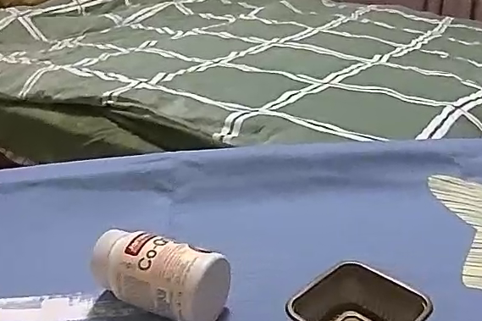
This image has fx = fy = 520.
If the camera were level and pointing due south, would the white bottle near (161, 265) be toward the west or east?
east
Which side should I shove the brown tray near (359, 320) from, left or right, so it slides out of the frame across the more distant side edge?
right
